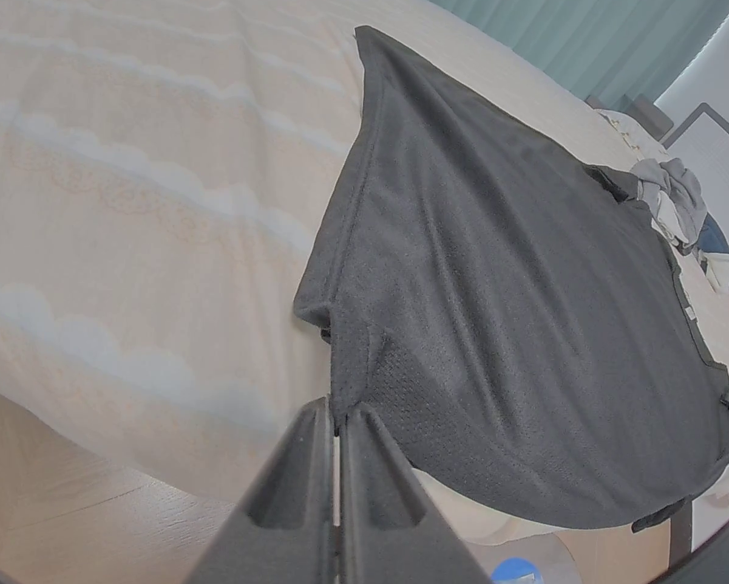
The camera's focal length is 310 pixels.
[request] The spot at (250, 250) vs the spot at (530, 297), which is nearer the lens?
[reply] The spot at (250, 250)
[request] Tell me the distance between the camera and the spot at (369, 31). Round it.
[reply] 0.29 m
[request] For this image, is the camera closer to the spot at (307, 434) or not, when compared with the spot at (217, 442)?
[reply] Yes
